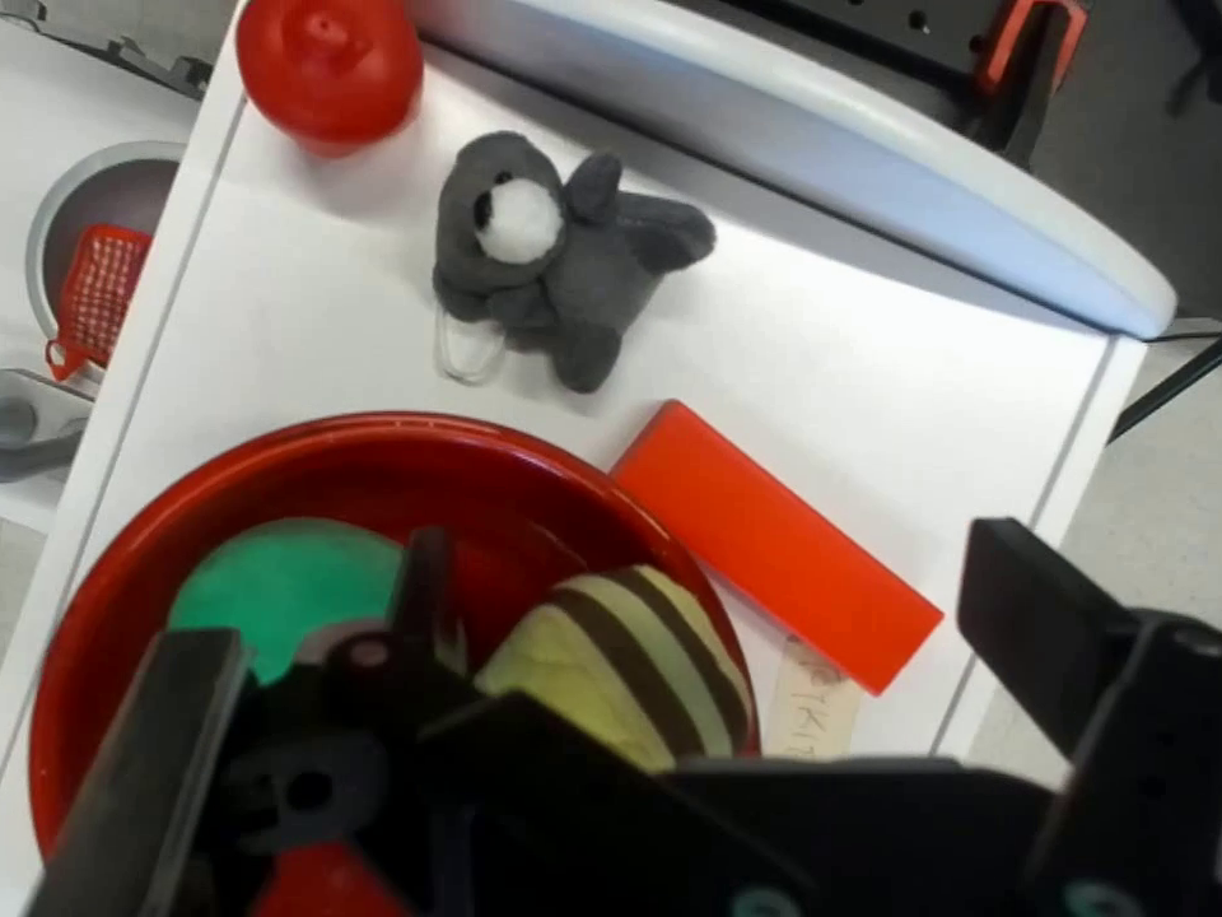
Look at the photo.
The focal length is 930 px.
- A list of the two items meant to run from right to left was accidentally written left to right. Which item heads that mistaken list, the orange-red block at column 782, row 549 or the red pepper at column 330, row 69?
= the red pepper
- If a card slides sideways across the lens and the red pepper at column 330, row 69 is still visible after the orange-red block at column 782, row 549 is hidden, which side did the card come from, left or right?
= right
